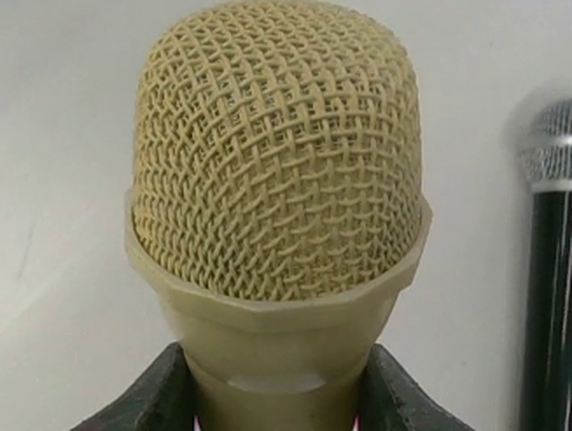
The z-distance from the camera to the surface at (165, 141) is 10.0 centimeters.
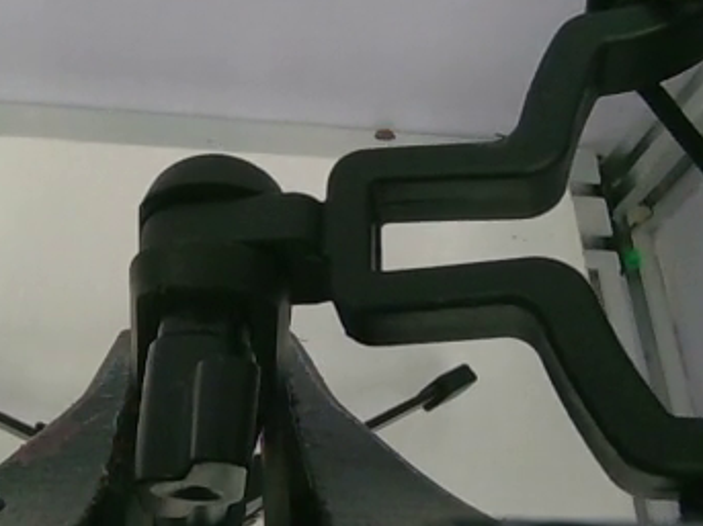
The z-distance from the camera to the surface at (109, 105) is 37.0 centimeters.
